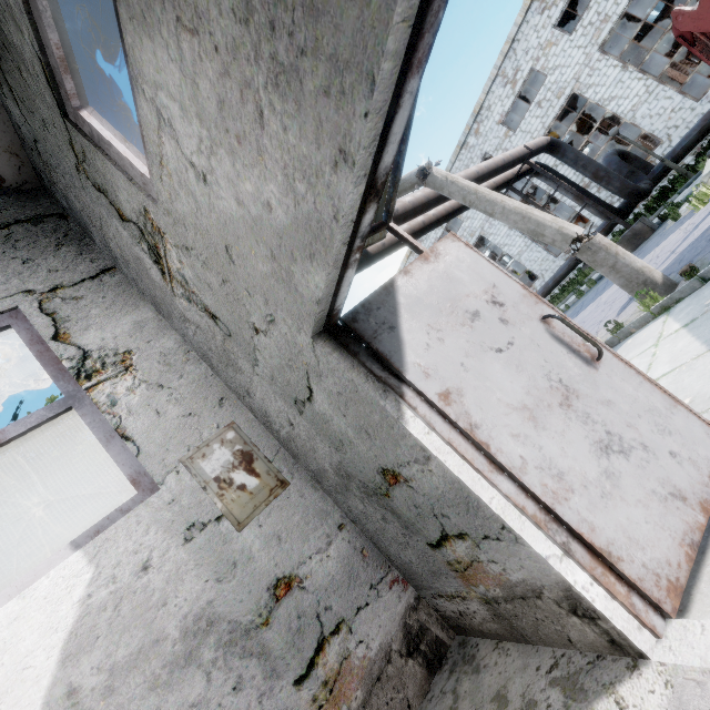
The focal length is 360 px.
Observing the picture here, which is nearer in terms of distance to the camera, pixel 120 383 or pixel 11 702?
pixel 11 702

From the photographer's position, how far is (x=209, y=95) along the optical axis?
5.24 ft

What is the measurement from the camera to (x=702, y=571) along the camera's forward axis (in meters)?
1.80

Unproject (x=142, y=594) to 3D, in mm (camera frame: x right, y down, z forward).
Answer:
(-1570, 1766, 2623)

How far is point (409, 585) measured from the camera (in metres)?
3.11

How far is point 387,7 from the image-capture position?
0.95 metres

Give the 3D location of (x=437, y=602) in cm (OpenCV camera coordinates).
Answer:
(67, 202, 289)

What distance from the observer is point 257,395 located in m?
3.21

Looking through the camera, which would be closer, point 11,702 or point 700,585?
point 700,585

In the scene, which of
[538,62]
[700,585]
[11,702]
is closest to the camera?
[700,585]

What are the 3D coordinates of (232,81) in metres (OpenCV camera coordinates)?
(-0.50, -1.12, 1.46)

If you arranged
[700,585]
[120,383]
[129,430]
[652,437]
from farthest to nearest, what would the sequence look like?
[120,383]
[129,430]
[652,437]
[700,585]

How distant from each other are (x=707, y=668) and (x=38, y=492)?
8.18 meters

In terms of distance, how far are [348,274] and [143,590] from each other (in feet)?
9.11

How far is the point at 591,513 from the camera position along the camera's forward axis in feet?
5.90

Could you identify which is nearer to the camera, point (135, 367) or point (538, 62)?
point (135, 367)

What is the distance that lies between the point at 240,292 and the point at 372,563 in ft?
8.36

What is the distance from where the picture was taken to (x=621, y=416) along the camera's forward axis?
6.84 feet

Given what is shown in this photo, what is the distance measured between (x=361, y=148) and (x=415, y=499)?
196 cm

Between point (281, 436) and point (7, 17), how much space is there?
3828 millimetres

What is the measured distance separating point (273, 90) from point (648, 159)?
946 inches

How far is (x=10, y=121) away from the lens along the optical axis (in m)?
4.00

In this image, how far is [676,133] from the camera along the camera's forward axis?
16781 mm
